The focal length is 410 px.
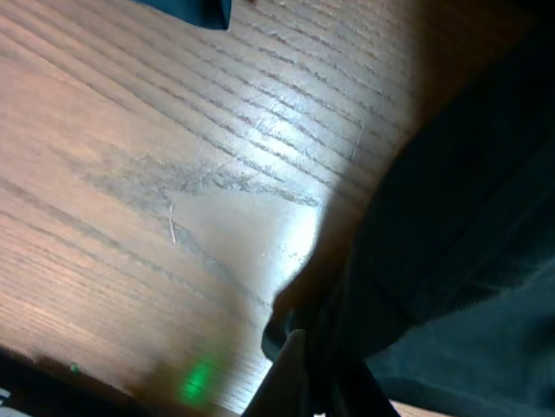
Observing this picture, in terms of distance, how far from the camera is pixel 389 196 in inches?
6.50

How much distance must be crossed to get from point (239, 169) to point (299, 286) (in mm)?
66

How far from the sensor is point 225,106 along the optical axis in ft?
0.56

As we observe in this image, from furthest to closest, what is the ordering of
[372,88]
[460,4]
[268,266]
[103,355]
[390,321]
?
[103,355] → [268,266] → [390,321] → [372,88] → [460,4]

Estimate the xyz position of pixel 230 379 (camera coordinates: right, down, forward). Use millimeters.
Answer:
(-27, 102, 251)

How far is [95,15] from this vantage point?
16.7 centimetres

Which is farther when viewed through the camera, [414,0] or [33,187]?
[33,187]

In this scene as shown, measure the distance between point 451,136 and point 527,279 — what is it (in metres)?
0.07

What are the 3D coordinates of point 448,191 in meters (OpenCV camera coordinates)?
(0.068, -0.007, 0.156)

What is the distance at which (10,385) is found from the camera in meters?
0.29

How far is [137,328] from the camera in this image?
0.25 meters

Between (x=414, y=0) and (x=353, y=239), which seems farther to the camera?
(x=353, y=239)

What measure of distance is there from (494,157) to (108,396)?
28.2 cm

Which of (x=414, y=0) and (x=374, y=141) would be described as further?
(x=374, y=141)

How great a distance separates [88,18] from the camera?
0.554 feet

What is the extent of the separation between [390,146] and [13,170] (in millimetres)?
184

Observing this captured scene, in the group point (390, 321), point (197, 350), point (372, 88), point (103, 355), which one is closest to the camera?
point (372, 88)

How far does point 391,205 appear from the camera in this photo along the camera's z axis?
165 millimetres

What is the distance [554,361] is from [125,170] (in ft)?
0.72

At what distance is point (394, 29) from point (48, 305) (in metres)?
0.24

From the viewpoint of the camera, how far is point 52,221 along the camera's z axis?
226mm

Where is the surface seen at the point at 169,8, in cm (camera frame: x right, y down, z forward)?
(-3.0, -5.7, 12.0)

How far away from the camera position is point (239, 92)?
16.6 cm
